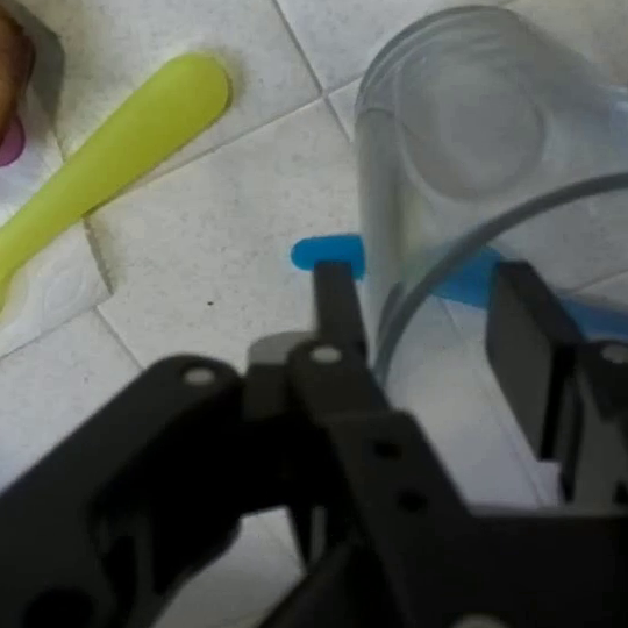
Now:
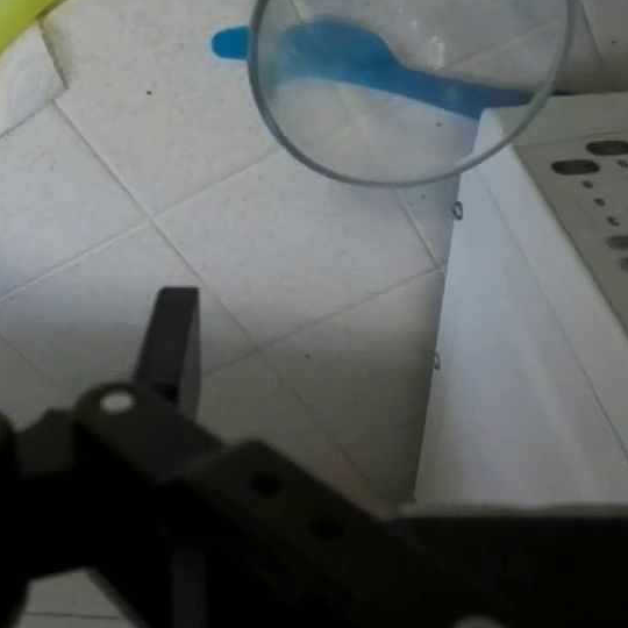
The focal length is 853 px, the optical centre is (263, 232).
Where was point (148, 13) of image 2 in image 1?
[217, 215]
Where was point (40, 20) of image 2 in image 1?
[86, 218]
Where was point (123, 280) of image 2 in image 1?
hidden
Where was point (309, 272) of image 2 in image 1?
hidden
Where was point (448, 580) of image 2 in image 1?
on the gripper
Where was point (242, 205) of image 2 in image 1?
hidden
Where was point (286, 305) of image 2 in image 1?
hidden
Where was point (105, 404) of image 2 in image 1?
on the gripper
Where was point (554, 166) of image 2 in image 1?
out of view
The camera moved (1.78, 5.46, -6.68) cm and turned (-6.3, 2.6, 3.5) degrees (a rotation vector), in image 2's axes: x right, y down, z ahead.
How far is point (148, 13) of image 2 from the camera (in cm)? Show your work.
Match in image 1: (217, 215)
Lens distortion: small
Without the rotation = (217, 215) rotated by (6.3, -2.6, -3.5) degrees = (174, 124)
Parallax in y = 124 - 13 = 111 px
Pixels from centre = 124 - 232 = -108 px
Depth = (focal length × move down - pixels from centre × move ahead) / parallax = (853 × 5.46 - (-108) × (-6.68)) / 111 = (4657.38 - 721.44) / 111 = 3935.94 / 111 = 35.5 cm
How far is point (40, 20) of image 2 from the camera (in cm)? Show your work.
Match in image 1: (86, 218)
Lens distortion: small
Without the rotation = (86, 218) rotated by (6.3, -2.6, -3.5) degrees = (40, 135)
Parallax in y = 135 - 20 = 115 px
Pixels from centre = 135 - 232 = -97 px
Depth = (focal length × move down - pixels from centre × move ahead) / parallax = (853 × 5.46 - (-97) × (-6.68)) / 115 = (4657.38 - 647.96) / 115 = 4009.42 / 115 = 34.9 cm
